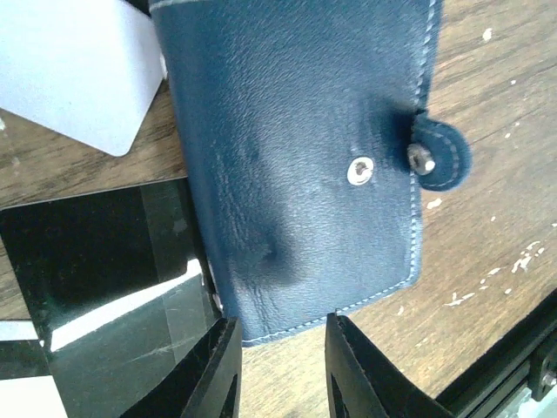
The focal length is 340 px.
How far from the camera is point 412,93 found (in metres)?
0.10

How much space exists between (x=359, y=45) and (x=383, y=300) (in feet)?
0.41

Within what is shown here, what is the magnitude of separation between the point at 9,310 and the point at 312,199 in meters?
0.09

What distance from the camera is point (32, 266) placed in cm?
8.9

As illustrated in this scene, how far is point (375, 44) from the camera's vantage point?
0.10 meters

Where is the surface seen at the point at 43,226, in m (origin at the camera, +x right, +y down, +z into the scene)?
(-0.062, 0.004, 0.088)

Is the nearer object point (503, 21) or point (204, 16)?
point (204, 16)

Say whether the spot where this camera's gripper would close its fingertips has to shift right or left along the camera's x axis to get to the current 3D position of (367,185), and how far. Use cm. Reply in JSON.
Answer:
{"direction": "right", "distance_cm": 2.7}

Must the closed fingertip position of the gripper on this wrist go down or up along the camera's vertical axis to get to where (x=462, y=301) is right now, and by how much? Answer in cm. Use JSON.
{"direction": "down", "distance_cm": 2.2}

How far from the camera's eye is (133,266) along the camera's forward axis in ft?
0.34

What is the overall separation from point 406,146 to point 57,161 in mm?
100

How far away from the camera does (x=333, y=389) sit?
9.0 cm

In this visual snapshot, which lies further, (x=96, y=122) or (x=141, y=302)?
(x=141, y=302)

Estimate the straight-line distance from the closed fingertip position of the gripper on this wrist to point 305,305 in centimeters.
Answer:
2.1

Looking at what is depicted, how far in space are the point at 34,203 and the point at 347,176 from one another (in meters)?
0.09

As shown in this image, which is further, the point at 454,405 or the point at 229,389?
the point at 454,405

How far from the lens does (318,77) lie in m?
0.09

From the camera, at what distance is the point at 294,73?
87 millimetres

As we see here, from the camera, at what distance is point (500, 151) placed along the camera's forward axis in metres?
0.18

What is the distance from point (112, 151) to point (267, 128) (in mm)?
42

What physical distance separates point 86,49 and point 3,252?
5.5 cm

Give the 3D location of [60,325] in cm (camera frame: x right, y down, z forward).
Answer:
(-6.4, 3.3, 9.7)

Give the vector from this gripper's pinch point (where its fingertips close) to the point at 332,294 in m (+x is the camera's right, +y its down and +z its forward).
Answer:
(0.017, -0.006, 0.023)

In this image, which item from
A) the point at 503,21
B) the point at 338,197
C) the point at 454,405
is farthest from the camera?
the point at 454,405

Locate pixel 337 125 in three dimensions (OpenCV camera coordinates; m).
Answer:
(0.016, -0.025, 0.097)

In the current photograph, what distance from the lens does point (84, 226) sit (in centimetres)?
9.3

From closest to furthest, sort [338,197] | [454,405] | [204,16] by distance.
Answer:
1. [204,16]
2. [338,197]
3. [454,405]
